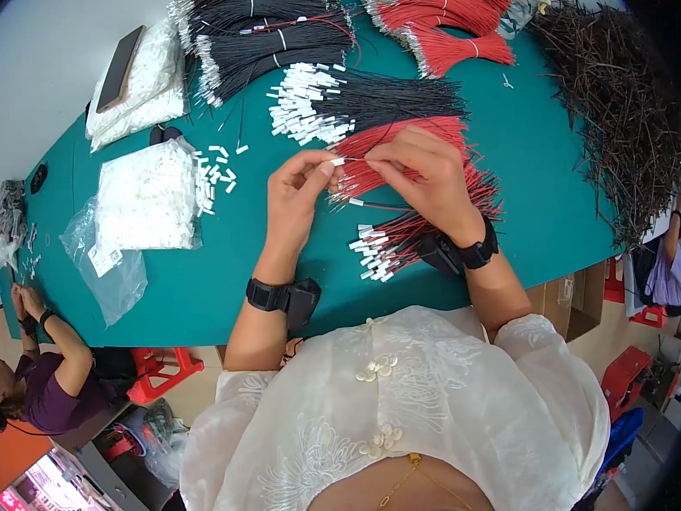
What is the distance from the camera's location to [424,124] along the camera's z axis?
0.336m

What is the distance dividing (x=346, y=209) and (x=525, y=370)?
0.297m

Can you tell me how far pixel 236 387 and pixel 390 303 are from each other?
0.793 feet

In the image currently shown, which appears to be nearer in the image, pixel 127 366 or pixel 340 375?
pixel 340 375

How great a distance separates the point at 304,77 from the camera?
320 millimetres

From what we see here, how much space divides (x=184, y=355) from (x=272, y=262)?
3.680 feet

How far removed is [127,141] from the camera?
33.7cm

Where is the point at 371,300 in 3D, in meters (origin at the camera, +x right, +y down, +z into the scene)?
(0.045, 0.064, 0.372)

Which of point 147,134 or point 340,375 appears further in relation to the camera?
point 147,134

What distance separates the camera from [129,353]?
2.258 feet

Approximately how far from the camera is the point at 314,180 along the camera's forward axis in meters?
0.262

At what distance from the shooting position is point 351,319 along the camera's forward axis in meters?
0.376

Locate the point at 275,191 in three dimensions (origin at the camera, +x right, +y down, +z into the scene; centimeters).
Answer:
(-7.0, -7.0, 27.4)

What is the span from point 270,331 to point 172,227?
212mm

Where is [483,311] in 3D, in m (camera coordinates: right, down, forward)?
(0.200, 0.075, 0.319)

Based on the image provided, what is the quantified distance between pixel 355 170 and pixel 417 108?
0.459ft

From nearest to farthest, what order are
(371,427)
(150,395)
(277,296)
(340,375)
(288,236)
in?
(371,427) < (340,375) < (288,236) < (277,296) < (150,395)

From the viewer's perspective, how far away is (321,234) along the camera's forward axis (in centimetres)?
36.6

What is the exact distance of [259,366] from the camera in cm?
32.0

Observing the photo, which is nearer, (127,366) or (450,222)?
(450,222)

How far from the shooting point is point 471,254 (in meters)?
0.268

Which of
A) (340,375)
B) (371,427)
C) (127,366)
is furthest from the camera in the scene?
(127,366)

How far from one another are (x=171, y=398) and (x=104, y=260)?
144.6cm
